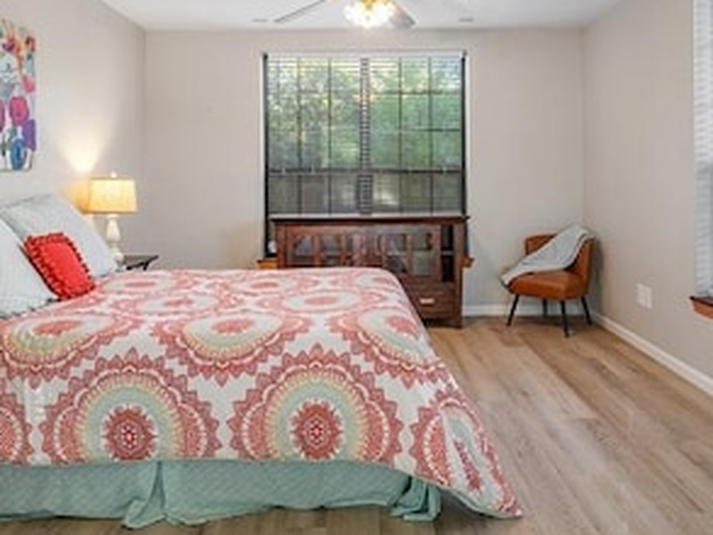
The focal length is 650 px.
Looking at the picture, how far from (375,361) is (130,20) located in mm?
3834

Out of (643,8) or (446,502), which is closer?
(446,502)

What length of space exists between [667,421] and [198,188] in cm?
385

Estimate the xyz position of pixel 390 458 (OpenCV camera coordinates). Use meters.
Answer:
(0.12, 0.63, 2.32)

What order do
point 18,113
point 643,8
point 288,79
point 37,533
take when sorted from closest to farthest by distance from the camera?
point 37,533, point 18,113, point 643,8, point 288,79

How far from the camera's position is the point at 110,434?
234 centimetres

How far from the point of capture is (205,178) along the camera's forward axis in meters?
5.45

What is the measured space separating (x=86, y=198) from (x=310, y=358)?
248cm

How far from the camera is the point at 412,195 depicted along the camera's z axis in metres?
5.59

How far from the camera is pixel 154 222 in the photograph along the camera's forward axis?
215 inches

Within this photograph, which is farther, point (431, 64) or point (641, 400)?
point (431, 64)

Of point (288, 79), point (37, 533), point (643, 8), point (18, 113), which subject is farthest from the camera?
point (288, 79)

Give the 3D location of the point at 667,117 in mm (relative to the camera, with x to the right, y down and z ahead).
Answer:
(1928, -937, 3904)

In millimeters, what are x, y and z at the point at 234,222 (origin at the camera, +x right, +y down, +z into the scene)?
(-1029, -409, 5505)

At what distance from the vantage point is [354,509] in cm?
253

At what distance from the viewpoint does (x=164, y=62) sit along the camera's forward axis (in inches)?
208

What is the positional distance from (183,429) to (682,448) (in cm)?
213

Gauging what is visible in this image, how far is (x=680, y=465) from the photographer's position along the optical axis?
283 cm

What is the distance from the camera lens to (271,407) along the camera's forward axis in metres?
2.33

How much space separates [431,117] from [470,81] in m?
0.45

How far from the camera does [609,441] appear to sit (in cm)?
307

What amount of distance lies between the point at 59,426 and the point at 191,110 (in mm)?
3572

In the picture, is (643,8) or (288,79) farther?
(288,79)
